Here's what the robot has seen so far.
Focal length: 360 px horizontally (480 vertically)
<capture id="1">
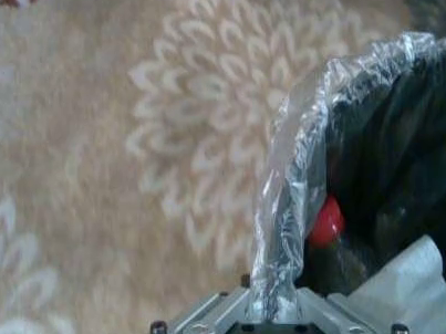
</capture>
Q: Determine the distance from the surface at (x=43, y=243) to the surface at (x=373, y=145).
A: 40.6 centimeters.
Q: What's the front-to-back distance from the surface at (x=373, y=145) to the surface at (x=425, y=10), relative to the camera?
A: 41.4 centimeters.
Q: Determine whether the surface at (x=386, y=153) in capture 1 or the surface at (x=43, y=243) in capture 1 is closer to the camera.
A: The surface at (x=386, y=153) in capture 1.
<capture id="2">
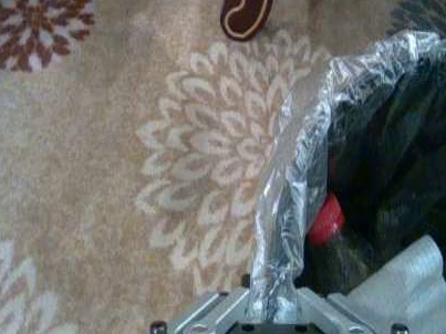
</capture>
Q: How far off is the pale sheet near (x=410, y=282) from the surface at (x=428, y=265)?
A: 1.9 centimeters.
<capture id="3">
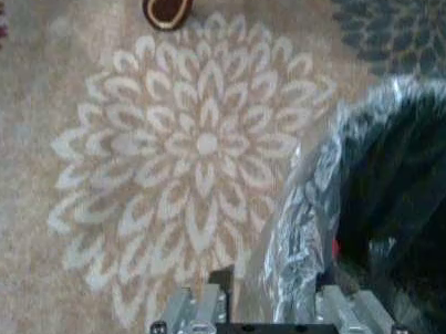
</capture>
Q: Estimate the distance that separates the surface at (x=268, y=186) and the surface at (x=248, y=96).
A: 12.8 centimeters.
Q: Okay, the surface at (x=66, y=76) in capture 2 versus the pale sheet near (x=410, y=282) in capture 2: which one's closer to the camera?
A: The pale sheet near (x=410, y=282) in capture 2.
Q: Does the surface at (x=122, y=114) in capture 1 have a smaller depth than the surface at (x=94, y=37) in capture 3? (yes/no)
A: Yes.
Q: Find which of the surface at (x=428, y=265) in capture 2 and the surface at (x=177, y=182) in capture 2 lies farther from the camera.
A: The surface at (x=177, y=182) in capture 2.
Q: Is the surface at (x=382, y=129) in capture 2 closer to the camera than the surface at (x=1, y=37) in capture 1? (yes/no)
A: Yes.
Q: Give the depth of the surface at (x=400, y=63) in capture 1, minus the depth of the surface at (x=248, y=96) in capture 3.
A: -38.9 centimeters.
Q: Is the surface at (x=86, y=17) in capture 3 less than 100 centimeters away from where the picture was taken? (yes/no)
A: Yes.
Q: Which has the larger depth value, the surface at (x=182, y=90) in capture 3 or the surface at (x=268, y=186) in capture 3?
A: The surface at (x=182, y=90) in capture 3.
